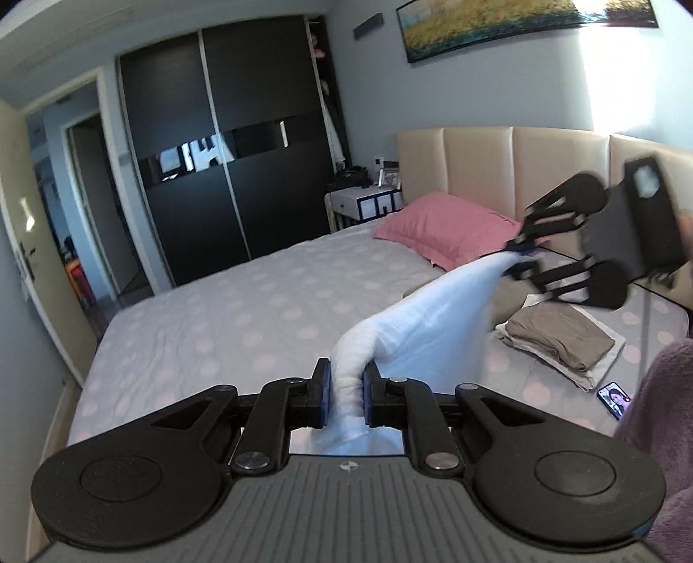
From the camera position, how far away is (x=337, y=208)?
7.702 feet

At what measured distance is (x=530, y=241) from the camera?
236 millimetres

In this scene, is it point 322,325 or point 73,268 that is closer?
point 322,325

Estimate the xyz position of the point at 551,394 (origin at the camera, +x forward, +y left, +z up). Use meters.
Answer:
(0.593, -0.442, -0.228)

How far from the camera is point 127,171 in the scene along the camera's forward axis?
6.042ft

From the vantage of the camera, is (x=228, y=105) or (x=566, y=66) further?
(x=228, y=105)

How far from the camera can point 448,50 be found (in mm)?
1268

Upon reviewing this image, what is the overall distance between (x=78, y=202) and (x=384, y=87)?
10.296ft

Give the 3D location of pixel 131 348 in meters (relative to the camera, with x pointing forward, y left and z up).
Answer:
(1.058, 0.866, -0.226)

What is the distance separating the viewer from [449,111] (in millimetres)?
1497

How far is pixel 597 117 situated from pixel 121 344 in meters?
2.094

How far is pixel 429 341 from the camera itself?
0.169 m

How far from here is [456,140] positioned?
1.436m

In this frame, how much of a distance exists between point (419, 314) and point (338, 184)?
2.435 metres

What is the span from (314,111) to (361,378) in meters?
2.704

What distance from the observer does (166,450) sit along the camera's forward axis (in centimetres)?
5.7

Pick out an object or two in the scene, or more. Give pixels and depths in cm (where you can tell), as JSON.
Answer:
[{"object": "pink pillow", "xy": [446, 225], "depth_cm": 128.8}, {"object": "white garment", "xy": [425, 316], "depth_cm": 16.6}, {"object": "bed", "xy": [243, 312], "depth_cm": 116.9}, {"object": "open door", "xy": [26, 243]}, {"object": "phone", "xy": [615, 399], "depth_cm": 51.2}, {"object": "dark wardrobe", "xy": [217, 165], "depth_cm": 218.9}]

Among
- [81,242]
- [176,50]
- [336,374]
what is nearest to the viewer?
[336,374]
